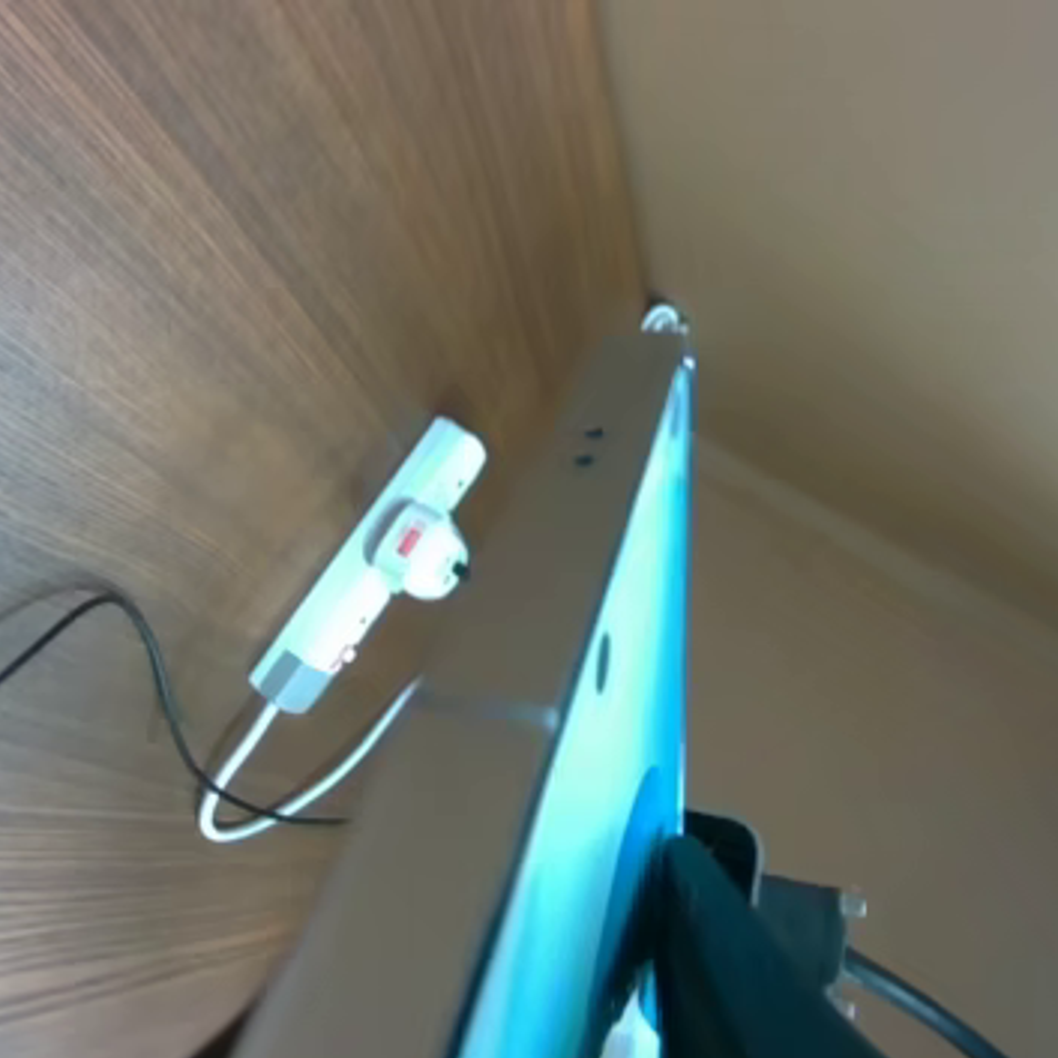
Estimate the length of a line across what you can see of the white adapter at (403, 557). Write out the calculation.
Physical size ≈ 20.4 cm
Edge pixels: (290, 712), (483, 449)
Apparent size = √((483 − 290)² + (712 − 449)²) = 326 px
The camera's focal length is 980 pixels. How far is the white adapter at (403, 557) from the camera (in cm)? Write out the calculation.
Distance from the camera = focal length × physical size ÷ apparent size = 980 × 20.4 ÷ 326 = 61.3 cm
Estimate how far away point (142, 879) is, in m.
0.594
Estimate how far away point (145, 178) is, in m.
0.343
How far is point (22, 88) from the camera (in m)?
0.291
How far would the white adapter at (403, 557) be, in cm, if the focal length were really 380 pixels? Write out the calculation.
Distance from the camera = focal length × physical size ÷ apparent size = 380 × 20.4 ÷ 326 = 23.8 cm
